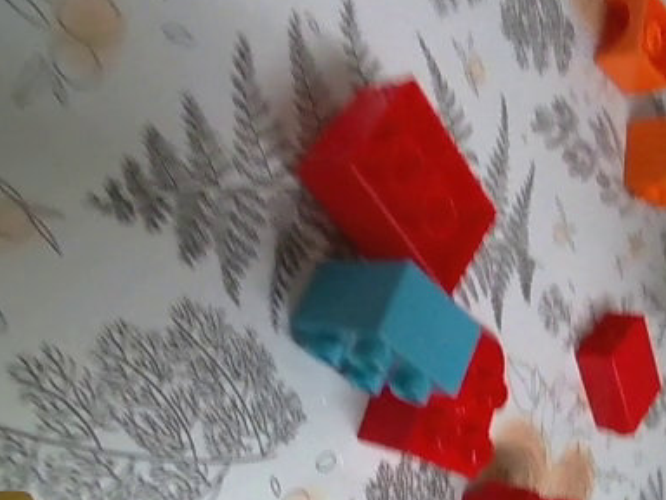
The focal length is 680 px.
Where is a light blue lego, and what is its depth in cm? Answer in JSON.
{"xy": [375, 320], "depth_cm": 14.7}
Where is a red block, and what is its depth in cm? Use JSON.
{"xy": [385, 169], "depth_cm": 15.9}
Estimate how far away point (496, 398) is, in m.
0.187
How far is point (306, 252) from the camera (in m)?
0.171
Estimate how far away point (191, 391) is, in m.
0.149
